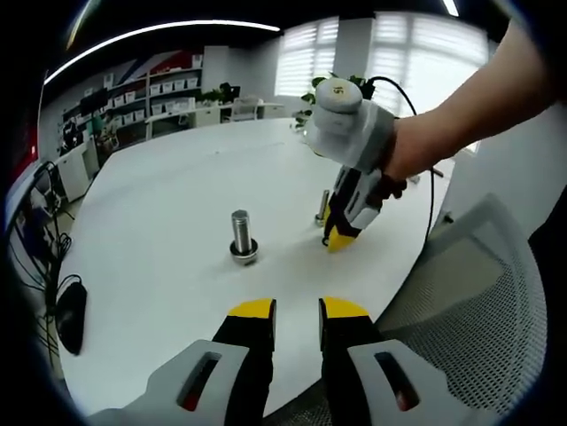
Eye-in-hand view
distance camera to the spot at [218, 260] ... 22.4 centimetres
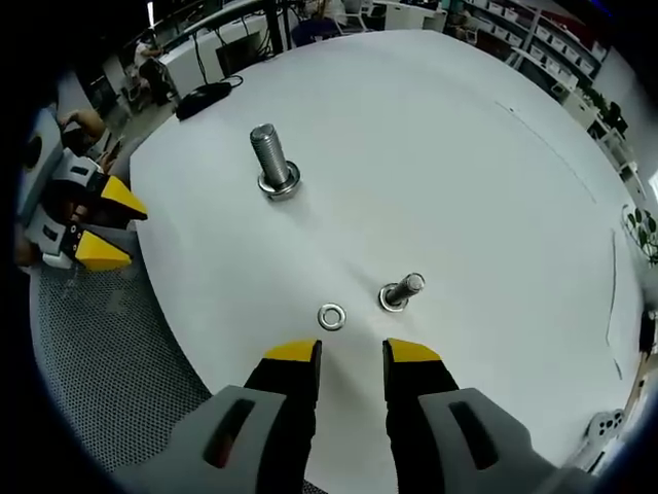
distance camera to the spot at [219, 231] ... 17.4 centimetres
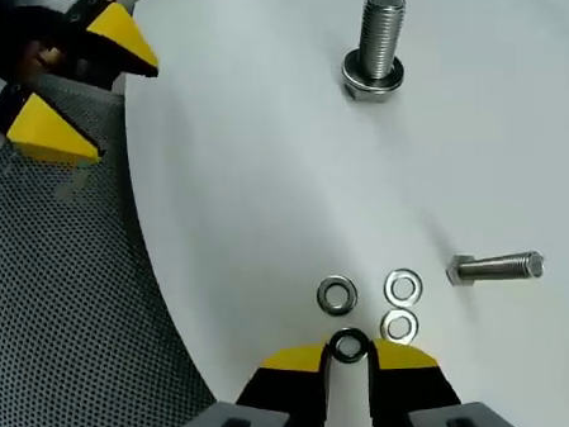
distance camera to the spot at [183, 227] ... 15.0 centimetres
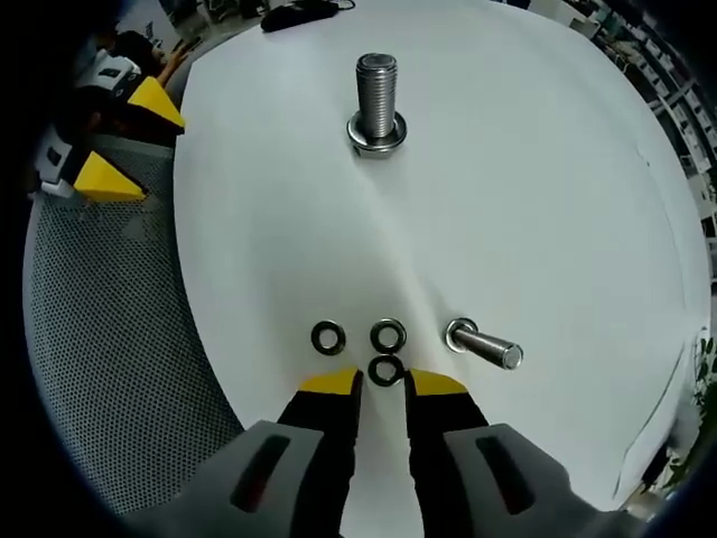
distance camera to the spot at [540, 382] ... 11.7 centimetres
